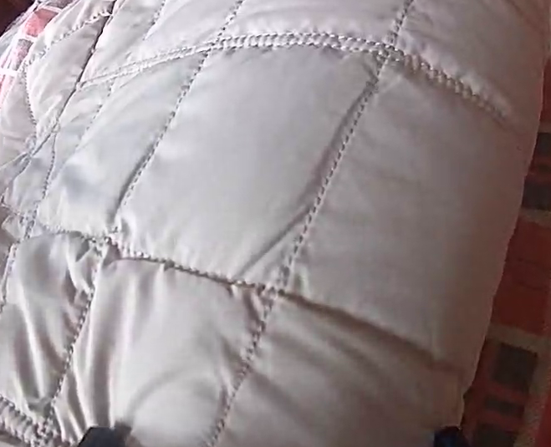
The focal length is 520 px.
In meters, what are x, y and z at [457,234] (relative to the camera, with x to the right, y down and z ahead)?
(0.041, 0.002, 0.111)

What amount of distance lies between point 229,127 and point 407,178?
4.7cm

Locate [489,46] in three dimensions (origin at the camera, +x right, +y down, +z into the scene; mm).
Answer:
(59, -52, 130)

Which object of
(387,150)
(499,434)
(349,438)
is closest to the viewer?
(349,438)

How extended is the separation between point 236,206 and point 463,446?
0.073m

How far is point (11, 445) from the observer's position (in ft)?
0.382

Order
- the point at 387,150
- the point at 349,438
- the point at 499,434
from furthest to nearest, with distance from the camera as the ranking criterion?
the point at 499,434 > the point at 387,150 > the point at 349,438

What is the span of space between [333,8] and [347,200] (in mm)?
64

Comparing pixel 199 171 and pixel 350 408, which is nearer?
pixel 350 408

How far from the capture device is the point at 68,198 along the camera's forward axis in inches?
5.94

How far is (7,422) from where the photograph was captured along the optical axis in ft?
0.395

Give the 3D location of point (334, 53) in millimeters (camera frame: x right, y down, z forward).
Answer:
(15, -45, 129)

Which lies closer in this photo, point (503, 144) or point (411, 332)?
point (411, 332)

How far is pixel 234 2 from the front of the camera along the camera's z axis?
16.2 cm

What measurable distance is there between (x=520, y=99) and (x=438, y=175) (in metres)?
0.043

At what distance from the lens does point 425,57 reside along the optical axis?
124 mm

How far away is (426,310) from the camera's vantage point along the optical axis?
104 millimetres

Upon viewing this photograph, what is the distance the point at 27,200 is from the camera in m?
0.166

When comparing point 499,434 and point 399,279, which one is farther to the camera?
point 499,434

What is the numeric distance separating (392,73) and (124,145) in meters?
0.079

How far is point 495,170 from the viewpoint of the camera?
0.120 meters

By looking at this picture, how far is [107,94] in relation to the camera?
0.565ft

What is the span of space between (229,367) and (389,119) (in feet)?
0.220
